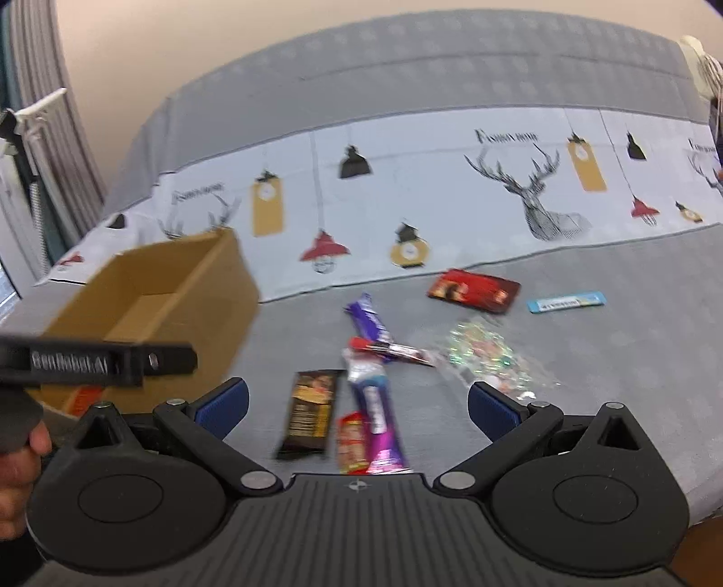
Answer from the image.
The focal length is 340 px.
lens-to-loose snacks located at (x=362, y=361) distance (cm): 35.8
depth at the point at (x=357, y=305) (cm): 43.1
the point at (x=219, y=341) camera depth (cm): 39.9
camera-to-point at (x=134, y=371) distance (cm): 13.7
est. distance the loose snacks located at (x=362, y=361) to the point at (x=219, y=341) (cm): 18.5
the point at (x=312, y=52) depth value (cm): 56.8
distance camera to the point at (x=483, y=261) (cm): 48.4
camera range to the point at (x=145, y=223) (cm): 62.0
